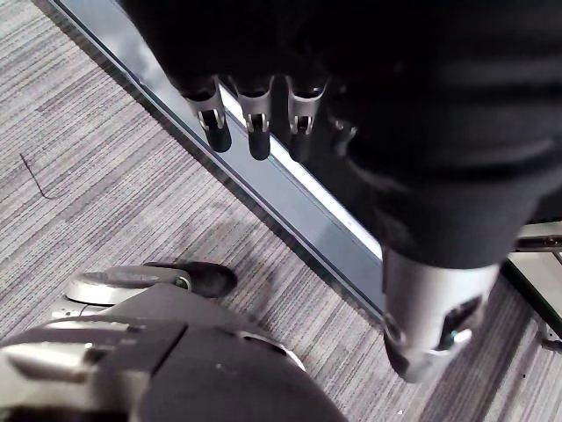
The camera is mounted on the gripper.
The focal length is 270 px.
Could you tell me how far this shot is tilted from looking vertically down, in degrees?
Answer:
16°
